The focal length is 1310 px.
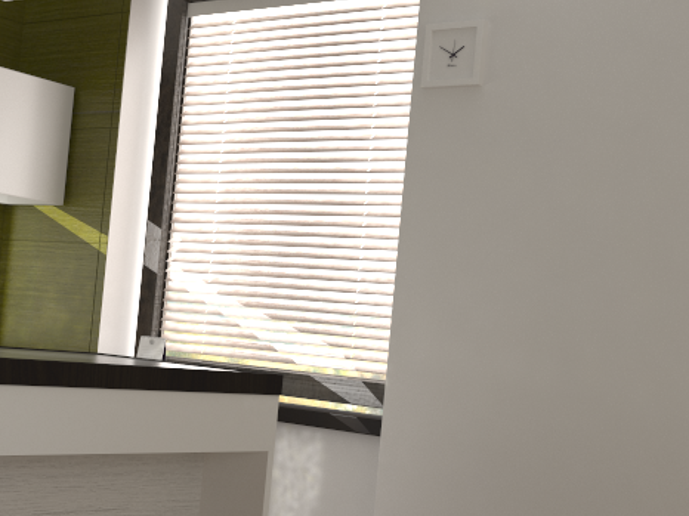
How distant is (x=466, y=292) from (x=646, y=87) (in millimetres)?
705

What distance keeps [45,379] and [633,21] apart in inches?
70.5

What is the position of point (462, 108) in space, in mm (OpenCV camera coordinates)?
(320, -413, 3713)

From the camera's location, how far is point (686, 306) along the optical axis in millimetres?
3315

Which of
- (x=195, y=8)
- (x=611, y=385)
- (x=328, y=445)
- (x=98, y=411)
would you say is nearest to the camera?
(x=98, y=411)

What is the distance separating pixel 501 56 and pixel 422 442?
42.5 inches

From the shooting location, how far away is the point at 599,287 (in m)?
3.44

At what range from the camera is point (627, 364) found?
11.1 ft

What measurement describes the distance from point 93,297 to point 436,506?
157cm

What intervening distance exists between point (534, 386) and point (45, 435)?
140 centimetres

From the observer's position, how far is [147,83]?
4.71m

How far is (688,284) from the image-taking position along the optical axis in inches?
131

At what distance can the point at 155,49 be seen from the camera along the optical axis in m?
4.74

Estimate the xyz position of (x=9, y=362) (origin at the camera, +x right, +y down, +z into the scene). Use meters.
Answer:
(-0.66, 0.21, 2.55)

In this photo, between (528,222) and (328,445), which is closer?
(528,222)

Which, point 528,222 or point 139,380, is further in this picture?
point 528,222

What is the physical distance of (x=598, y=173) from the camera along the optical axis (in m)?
3.48

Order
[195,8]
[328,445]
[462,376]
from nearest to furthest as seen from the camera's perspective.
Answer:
[462,376]
[328,445]
[195,8]

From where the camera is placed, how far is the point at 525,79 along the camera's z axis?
3617 mm

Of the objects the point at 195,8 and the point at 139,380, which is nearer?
the point at 139,380

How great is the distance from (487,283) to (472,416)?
361mm

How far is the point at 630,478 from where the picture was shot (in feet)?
11.0

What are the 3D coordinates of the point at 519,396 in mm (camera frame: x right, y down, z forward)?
(456, 367, 3528)
